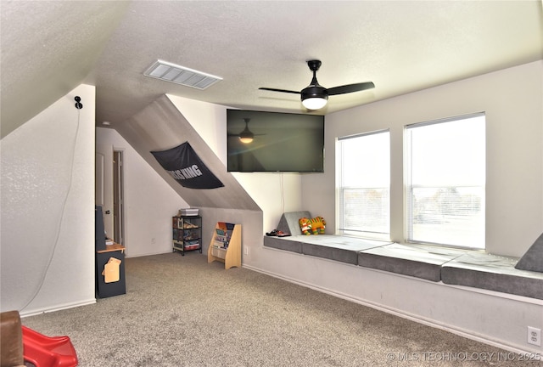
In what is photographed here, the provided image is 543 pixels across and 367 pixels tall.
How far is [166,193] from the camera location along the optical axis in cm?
655

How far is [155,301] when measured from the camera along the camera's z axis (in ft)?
12.1

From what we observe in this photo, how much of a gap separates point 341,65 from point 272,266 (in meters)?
3.00

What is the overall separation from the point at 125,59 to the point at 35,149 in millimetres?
1490

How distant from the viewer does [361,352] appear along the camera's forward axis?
2510mm

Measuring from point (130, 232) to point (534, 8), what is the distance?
20.9 feet

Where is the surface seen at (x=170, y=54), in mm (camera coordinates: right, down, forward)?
(-921, -1167, 2855)

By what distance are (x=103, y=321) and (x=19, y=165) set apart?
185 cm

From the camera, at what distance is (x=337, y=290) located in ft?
12.7

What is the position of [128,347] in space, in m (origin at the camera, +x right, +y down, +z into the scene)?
(-1.20, 1.37, 2.63)

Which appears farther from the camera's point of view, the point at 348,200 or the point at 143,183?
the point at 143,183

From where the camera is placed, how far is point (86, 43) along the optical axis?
247 cm

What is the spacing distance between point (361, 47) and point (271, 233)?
307 cm

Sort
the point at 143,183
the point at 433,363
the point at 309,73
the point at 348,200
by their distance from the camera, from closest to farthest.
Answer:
the point at 433,363 → the point at 309,73 → the point at 348,200 → the point at 143,183

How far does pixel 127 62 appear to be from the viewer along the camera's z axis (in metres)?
3.03

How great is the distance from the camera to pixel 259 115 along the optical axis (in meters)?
4.57

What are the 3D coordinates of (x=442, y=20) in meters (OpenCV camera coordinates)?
(1.25, -1.19, 2.30)

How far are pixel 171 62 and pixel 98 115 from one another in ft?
9.13

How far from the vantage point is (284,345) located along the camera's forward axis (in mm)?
2641

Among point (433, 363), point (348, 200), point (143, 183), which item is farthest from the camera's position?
point (143, 183)

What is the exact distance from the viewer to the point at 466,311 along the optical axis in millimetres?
2781

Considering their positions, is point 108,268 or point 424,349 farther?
point 108,268
